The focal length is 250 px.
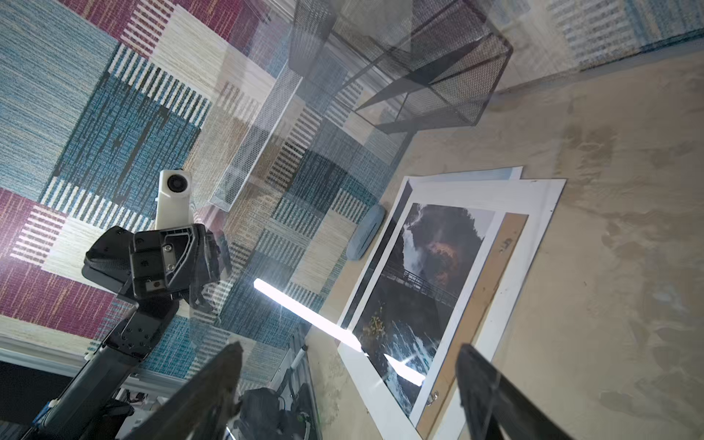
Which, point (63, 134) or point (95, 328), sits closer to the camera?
point (63, 134)

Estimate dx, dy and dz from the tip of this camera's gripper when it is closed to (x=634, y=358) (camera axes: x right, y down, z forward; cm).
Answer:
(23.6, 5.8, 10.7)

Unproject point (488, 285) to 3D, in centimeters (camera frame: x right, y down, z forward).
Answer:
(18.1, 8.3, 31.9)

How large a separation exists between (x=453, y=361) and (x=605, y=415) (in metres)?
0.131

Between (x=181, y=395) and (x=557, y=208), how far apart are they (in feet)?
1.259

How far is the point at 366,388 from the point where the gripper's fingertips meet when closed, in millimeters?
349

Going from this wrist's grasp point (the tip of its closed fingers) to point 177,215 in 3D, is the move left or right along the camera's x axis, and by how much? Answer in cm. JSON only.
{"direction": "left", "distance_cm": 21.6}

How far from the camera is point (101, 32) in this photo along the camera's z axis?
545 mm

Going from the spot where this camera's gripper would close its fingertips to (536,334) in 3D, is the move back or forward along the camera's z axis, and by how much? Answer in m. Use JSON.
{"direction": "forward", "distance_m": 0.169}

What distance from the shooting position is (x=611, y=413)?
19.9 cm

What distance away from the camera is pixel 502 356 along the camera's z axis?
11.01 inches

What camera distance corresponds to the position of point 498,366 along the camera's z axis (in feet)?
0.915

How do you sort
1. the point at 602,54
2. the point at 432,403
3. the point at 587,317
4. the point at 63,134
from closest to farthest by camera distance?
the point at 587,317, the point at 432,403, the point at 602,54, the point at 63,134

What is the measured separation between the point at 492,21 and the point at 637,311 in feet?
1.360

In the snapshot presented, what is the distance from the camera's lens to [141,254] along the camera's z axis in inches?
10.80

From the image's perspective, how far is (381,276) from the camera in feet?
1.525

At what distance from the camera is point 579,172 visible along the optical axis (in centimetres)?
29.8

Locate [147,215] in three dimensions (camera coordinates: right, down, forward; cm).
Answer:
(-51.8, -0.5, 63.8)

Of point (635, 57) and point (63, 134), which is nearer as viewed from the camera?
point (635, 57)

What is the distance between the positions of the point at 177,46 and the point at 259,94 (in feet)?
0.830

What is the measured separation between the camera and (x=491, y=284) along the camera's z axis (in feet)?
1.041

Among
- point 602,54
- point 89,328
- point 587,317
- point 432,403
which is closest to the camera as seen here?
point 587,317

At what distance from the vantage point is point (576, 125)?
0.328 metres

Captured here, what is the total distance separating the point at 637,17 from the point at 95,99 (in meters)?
0.965

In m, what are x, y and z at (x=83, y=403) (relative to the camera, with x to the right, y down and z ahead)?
(-0.369, 0.243, 0.343)

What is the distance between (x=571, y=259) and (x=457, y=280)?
0.406 ft

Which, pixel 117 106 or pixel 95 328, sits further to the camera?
pixel 95 328
